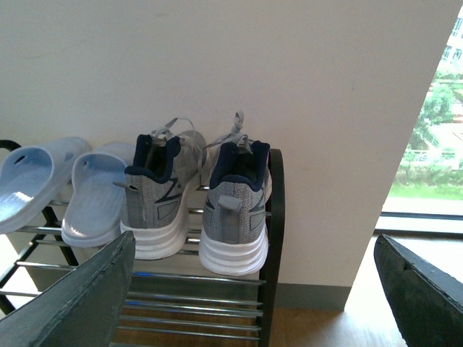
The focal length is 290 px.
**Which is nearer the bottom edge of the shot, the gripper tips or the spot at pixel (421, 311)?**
The spot at pixel (421, 311) is nearer the bottom of the shot than the gripper tips.

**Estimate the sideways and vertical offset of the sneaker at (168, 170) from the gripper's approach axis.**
The gripper should go 8.0 centimetres to the left and 8.6 centimetres down.

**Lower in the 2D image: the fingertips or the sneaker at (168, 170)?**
The fingertips are lower in the 2D image.

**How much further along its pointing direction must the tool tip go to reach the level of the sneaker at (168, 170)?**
Something like 20.8 centimetres.

